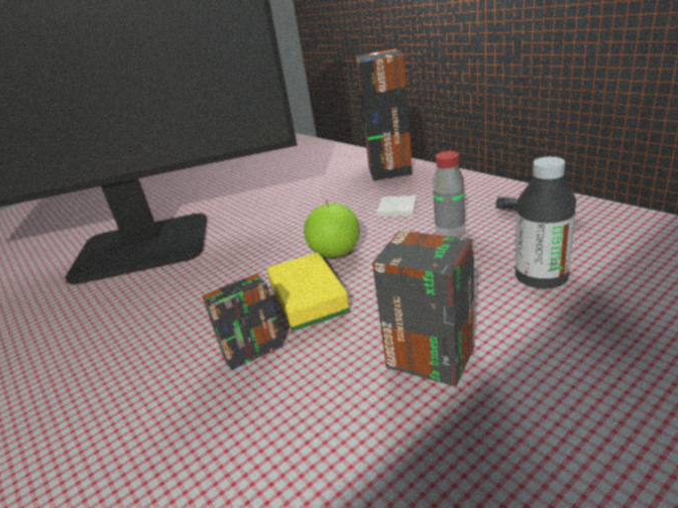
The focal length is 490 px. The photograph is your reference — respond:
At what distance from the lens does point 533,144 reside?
1054mm

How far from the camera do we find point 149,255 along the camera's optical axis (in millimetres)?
780

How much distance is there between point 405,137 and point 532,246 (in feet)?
1.338

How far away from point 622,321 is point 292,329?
1.145 ft

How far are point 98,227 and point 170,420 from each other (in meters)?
0.594

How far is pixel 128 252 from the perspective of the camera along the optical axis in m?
0.801

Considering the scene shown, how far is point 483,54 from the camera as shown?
1053 mm

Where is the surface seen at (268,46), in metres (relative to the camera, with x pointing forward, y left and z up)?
(0.714, 0.103, 0.302)

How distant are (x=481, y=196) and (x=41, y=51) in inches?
26.94

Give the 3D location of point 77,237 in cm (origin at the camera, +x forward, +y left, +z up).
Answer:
(91.5, 49.7, 3.1)

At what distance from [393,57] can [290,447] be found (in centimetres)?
65.1

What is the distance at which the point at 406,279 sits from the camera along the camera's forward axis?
0.429 m

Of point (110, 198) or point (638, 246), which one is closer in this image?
point (638, 246)

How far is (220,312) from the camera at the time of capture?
0.495m

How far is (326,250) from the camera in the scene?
674 millimetres

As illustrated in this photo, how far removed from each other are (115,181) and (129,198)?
0.036 m

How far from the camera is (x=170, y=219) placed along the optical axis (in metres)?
0.897

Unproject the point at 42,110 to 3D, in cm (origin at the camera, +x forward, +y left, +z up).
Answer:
(69.8, 43.0, 20.8)

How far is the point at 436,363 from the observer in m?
0.463
